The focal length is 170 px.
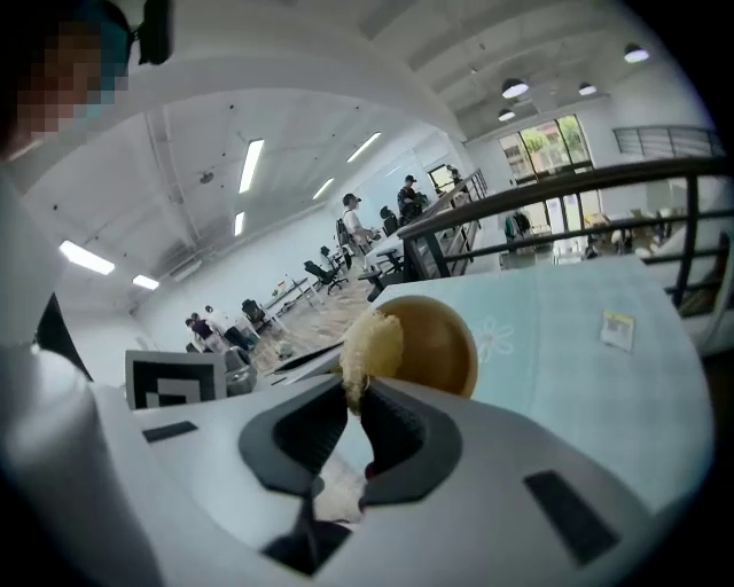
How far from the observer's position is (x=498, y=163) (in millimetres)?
3436

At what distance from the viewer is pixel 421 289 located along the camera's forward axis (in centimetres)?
79.9

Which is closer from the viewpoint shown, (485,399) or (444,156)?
(485,399)

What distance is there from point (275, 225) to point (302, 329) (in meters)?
3.572

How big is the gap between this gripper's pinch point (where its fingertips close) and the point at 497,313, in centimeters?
54.3

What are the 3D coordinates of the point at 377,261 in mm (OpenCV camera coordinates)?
(241, -358, 2070)

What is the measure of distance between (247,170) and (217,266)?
3406 millimetres

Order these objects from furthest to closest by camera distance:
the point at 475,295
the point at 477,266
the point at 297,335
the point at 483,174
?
the point at 483,174 → the point at 297,335 → the point at 477,266 → the point at 475,295

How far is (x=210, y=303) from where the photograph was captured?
3998 millimetres

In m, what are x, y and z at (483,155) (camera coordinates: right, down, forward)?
(3.566, -3.876, 3.520)

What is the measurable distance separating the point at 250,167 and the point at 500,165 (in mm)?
6086

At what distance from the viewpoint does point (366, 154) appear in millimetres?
4225

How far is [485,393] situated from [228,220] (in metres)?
5.795

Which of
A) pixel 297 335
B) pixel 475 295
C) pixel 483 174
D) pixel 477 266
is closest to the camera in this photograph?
pixel 475 295

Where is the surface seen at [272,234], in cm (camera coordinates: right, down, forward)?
(-263.4, -176.0, 489.3)

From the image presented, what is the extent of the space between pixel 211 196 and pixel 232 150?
1186 millimetres

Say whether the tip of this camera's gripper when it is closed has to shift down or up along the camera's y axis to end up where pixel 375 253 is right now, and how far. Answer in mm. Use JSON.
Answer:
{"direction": "up", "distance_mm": 493}

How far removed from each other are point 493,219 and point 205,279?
7.074 m

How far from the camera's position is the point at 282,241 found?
5050 millimetres

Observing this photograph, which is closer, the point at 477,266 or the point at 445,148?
the point at 477,266

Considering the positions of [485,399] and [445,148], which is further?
[445,148]

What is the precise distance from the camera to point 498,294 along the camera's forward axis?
0.493m

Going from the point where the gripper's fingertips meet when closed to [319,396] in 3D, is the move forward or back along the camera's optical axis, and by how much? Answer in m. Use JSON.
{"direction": "back", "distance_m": 0.032}

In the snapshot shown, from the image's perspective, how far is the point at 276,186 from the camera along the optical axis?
4065 mm

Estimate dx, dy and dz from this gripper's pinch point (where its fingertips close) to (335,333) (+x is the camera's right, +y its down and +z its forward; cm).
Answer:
(-32.7, 56.5, 240.8)

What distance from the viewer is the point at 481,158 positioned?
3626 millimetres

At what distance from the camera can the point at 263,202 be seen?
435.4 cm
